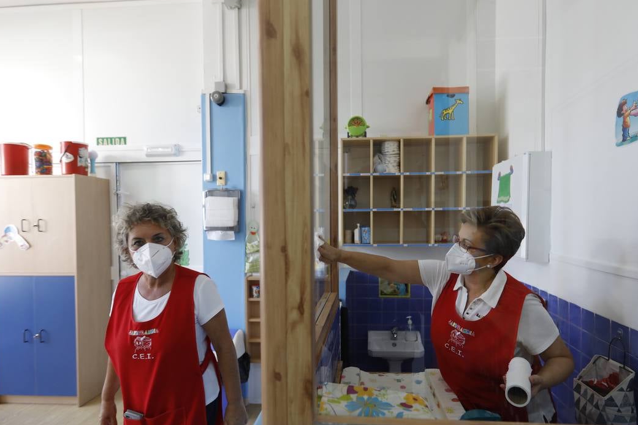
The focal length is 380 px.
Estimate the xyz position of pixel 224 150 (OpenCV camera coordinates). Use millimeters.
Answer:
(-792, -511, 3256)

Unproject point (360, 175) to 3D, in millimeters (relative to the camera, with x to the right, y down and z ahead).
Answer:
(194, -169, 1754)

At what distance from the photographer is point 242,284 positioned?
10.6 feet

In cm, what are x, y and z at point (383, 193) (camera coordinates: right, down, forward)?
(30, -9, 173)

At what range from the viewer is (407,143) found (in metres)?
1.71

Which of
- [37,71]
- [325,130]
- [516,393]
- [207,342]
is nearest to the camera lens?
[516,393]

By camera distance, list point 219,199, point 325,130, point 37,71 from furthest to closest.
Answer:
point 37,71, point 219,199, point 325,130

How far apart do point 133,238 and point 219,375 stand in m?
0.66

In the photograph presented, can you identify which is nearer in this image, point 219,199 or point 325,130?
point 325,130

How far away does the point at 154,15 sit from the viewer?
3548 millimetres

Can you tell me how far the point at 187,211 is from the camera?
3564 millimetres

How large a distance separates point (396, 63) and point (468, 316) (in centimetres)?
121

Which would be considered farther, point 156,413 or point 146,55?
point 146,55

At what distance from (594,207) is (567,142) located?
1.04 feet

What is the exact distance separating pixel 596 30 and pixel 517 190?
67 centimetres

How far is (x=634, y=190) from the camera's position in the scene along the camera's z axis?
1226 millimetres

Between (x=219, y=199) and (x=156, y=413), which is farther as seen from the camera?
(x=219, y=199)

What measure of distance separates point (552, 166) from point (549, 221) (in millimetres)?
251

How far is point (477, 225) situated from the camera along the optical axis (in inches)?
49.6

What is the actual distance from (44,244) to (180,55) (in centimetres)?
197

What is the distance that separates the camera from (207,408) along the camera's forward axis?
1522mm

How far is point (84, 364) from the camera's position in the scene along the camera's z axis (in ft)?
10.6

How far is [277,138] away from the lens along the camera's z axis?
0.76m
